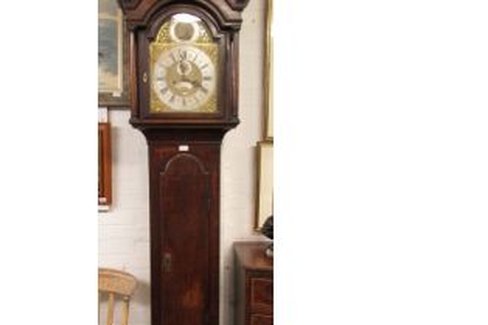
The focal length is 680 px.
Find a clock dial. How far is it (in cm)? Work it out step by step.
Location: (184, 67)
Edge pixels: (184, 14), (184, 111)
Apparent size = 111 - 14 = 97 px
Actual size ~ 39.2 cm
Depth = focal length * actual size / apparent size = 680 * 39.2 / 97 = 274.8 cm
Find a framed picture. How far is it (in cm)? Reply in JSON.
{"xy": [268, 62], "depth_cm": 314.1}
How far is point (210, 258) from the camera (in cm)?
288.9
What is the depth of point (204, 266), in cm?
289.3
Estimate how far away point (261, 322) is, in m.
2.809
